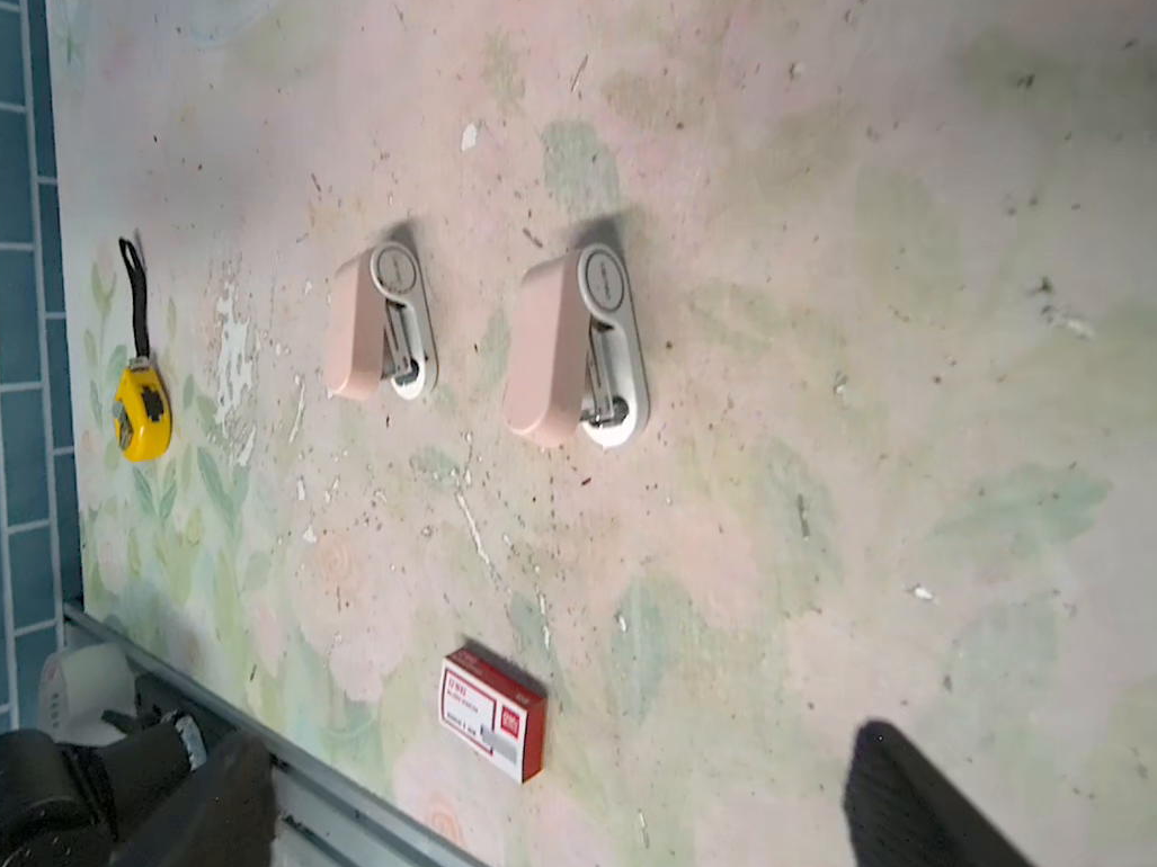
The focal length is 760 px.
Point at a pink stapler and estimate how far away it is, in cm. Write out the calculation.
Position in the image: (571, 355)
Edge pixels: (576, 249), (576, 427)
Size in pixels = 427 − 249 = 178 px
True size ≈ 5.6 cm
Distance = focal length × true size / size in pixels = 760 × 5.6 / 178 = 23.9 cm
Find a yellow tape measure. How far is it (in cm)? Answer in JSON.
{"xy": [143, 398], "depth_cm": 54.4}
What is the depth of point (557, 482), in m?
0.304
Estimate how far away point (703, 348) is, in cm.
25.6
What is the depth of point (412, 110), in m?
0.353
